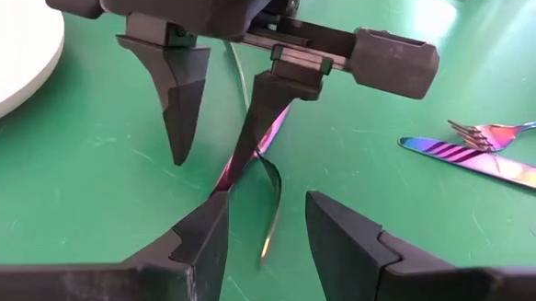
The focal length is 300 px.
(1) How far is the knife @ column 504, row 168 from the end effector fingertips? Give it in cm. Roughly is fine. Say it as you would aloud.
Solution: twenty centimetres
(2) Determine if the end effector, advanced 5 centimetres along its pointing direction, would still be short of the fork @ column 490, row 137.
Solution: yes
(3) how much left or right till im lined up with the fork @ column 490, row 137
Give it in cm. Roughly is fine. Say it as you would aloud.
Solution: right: eighteen centimetres
